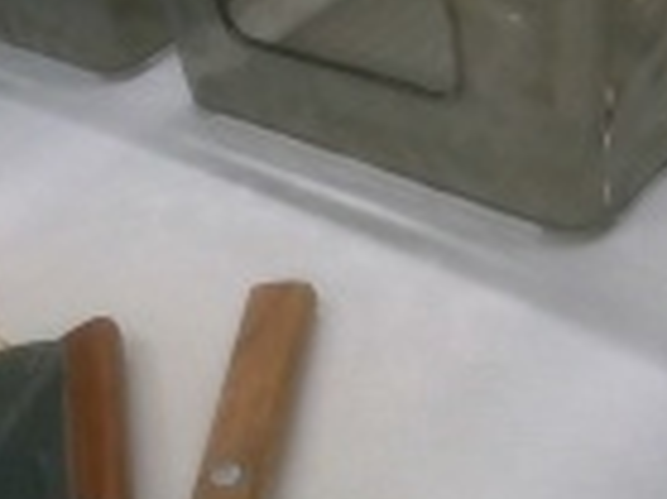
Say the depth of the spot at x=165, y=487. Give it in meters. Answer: Depth: 0.217 meters.
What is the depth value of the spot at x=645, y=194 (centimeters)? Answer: 26.7 centimeters from the camera.
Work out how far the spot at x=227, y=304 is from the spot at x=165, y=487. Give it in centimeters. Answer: Best guess: 5.8 centimeters.
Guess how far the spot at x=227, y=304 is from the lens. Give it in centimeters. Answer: The spot at x=227, y=304 sits about 26.1 centimeters away.
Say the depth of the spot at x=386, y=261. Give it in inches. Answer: Maybe 10.4 inches.
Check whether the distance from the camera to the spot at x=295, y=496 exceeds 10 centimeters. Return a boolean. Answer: true
